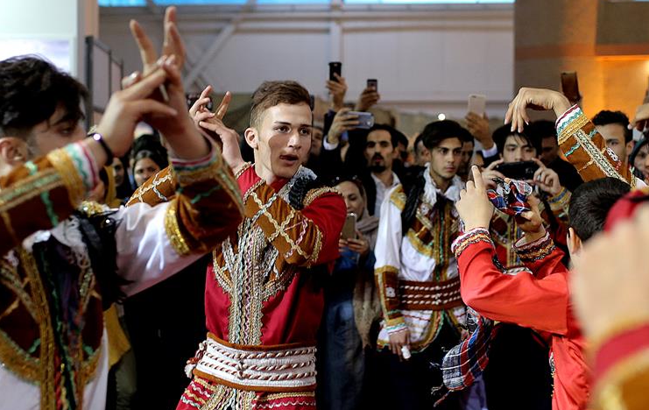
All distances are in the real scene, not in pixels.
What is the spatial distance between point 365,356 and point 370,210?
1070 millimetres

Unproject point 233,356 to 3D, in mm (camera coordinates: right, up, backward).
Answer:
(-274, -455, -2778)

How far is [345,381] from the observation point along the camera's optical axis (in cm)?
443

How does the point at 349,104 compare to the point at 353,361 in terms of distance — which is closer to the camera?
the point at 353,361

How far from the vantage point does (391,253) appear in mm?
4124

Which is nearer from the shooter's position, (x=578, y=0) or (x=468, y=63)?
(x=578, y=0)

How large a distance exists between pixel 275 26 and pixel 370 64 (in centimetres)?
165

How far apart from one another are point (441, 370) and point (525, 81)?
6.12 meters

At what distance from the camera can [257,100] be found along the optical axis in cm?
312

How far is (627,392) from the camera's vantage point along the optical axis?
3.40 ft

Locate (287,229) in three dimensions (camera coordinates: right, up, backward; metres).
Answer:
(-0.11, -0.07, -2.73)

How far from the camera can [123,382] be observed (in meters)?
4.46

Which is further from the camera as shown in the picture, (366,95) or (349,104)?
(349,104)

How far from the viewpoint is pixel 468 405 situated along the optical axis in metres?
4.28

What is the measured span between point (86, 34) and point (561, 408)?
5812mm

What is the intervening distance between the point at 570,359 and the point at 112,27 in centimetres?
1359

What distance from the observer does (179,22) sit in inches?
571

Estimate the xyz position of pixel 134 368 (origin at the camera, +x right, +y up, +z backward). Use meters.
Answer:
(-0.93, -0.80, -4.52)

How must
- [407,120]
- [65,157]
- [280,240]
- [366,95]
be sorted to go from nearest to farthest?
1. [65,157]
2. [280,240]
3. [366,95]
4. [407,120]

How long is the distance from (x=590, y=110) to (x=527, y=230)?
6.90 meters

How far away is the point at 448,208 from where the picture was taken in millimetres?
4181

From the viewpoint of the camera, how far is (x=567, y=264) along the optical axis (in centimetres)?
439

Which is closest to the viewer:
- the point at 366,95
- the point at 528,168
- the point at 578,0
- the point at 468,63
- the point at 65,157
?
the point at 65,157
